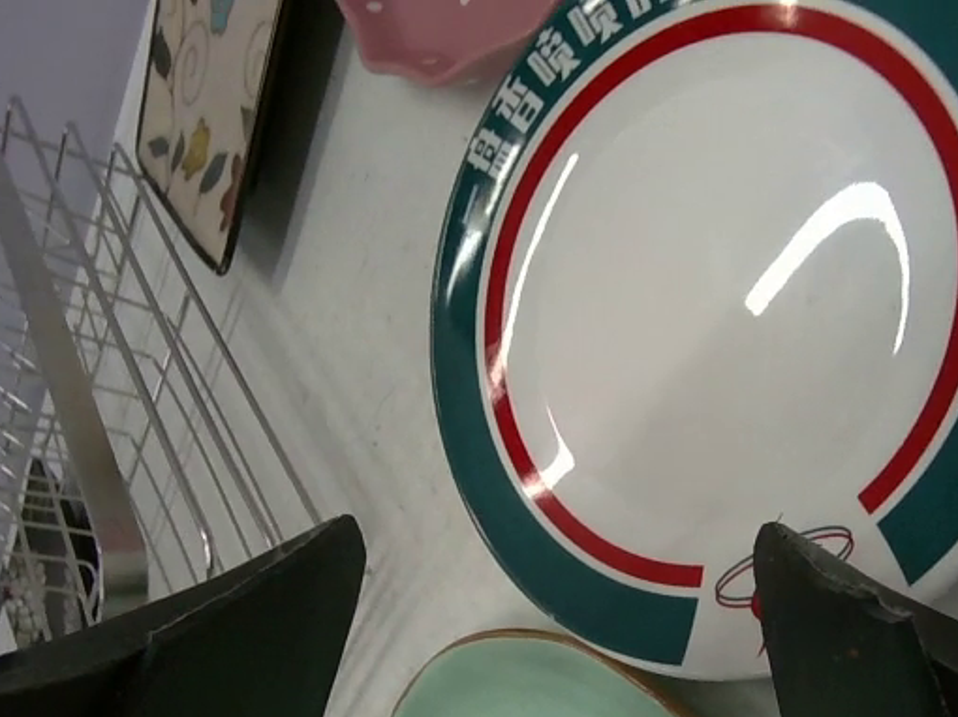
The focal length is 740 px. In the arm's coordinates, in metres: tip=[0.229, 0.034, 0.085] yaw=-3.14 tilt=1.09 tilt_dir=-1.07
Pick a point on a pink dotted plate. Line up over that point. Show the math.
Pink dotted plate: pixel (427, 40)
Going straight down, the gripper lands at: (745, 522)
Offset right in the image ≈ -0.128 m
Offset up in the image ≈ 0.177 m
Image right, in the arm's axes = (cos(yaw), sin(yaw)) = (cos(-3.14), sin(-3.14)) = (-1.000, -0.002)
Image up, in the arm's axes = (-sin(yaw), cos(yaw)) = (0.002, -1.000)
Move = offset right × image right + offset up × image up = -0.128 × (-1.000, -0.002) + 0.177 × (0.002, -1.000) = (0.128, -0.177) m
Target = tip + move = (0.229, 0.034) + (0.128, -0.177) = (0.357, -0.143) m
Distance to move = √(0.128² + (-0.177)²) = 0.218 m
Lined up before the move (within 0.02 m)? 0.218 ≥ 0.02, so no
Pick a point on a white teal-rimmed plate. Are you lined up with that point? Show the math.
White teal-rimmed plate: pixel (772, 252)
Going straight down, the gripper lands at: (745, 522)
Offset right in the image ≈ 0.008 m
Offset up in the image ≈ 0.074 m
Image right, in the arm's axes = (cos(yaw), sin(yaw)) = (cos(-3.14), sin(-3.14)) = (-1.000, -0.002)
Image up, in the arm's axes = (-sin(yaw), cos(yaw)) = (0.002, -1.000)
Move = offset right × image right + offset up × image up = 0.008 × (-1.000, -0.002) + 0.074 × (0.002, -1.000) = (-0.008, -0.074) m
Target = tip + move = (0.229, 0.034) + (-0.008, -0.074) = (0.221, -0.040) m
Distance to move = √((-0.008)² + (-0.074)²) = 0.074 m
Lined up (within 0.02 m)? 0.074 ≥ 0.02, so no
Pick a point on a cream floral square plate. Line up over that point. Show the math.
Cream floral square plate: pixel (209, 44)
Going straight down, the gripper lands at: (745, 522)
Offset right in the image ≈ -0.331 m
Offset up in the image ≈ 0.253 m
Image right, in the arm's axes = (cos(yaw), sin(yaw)) = (cos(-3.14), sin(-3.14)) = (-1.000, -0.002)
Image up, in the arm's axes = (-sin(yaw), cos(yaw)) = (0.002, -1.000)
Move = offset right × image right + offset up × image up = -0.331 × (-1.000, -0.002) + 0.253 × (0.002, -1.000) = (0.332, -0.252) m
Target = tip + move = (0.229, 0.034) + (0.332, -0.252) = (0.561, -0.218) m
Distance to move = √(0.332² + (-0.252)²) = 0.417 m
Lined up before the move (within 0.02 m)? 0.417 ≥ 0.02, so no
